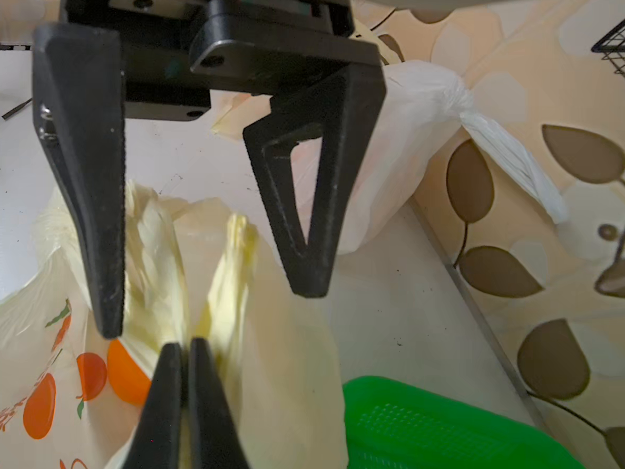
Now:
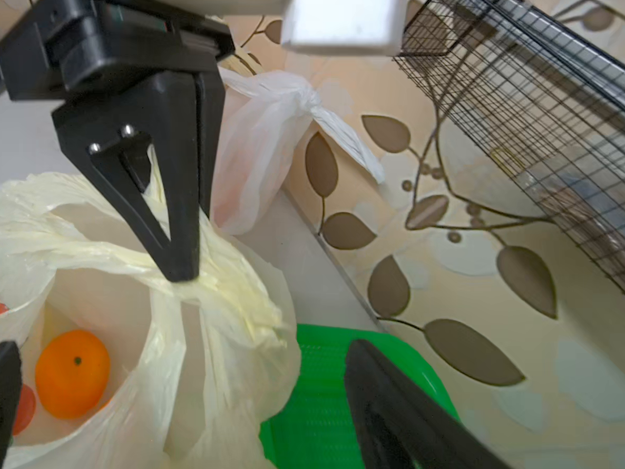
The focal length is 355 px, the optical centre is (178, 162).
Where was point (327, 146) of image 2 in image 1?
[482, 160]
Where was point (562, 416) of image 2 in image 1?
out of view
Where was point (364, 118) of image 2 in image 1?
[546, 130]
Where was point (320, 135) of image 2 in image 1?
[473, 145]
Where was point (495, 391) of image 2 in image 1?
out of view
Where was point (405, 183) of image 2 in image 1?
[605, 229]
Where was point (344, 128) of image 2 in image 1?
[509, 143]
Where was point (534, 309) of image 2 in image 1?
out of view
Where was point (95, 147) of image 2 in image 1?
moved
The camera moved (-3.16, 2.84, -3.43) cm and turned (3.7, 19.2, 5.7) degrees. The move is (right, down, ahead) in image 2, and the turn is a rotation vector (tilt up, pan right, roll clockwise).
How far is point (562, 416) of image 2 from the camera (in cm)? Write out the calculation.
Same point in image 1: out of view, so can't triangulate
Depth by eye ≈ 43.6 cm
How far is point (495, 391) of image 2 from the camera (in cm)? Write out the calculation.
Same point in image 1: out of view, so can't triangulate
Depth by eye ≈ 48.8 cm
